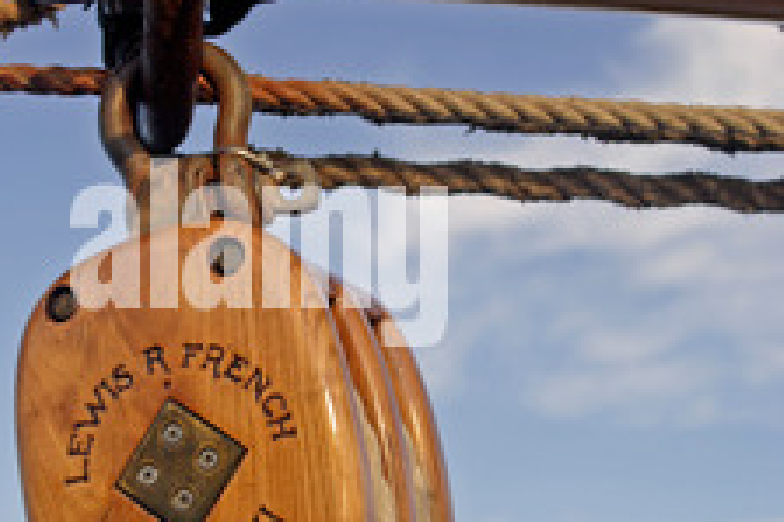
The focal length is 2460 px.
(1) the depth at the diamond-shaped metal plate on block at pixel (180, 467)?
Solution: 39.9 inches
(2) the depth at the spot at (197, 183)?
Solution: 43.5 inches
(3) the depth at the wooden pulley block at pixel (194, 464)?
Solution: 39.8 inches
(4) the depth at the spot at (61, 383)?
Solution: 41.3 inches
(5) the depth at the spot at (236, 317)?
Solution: 40.3 inches
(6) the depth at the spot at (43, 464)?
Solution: 41.0 inches
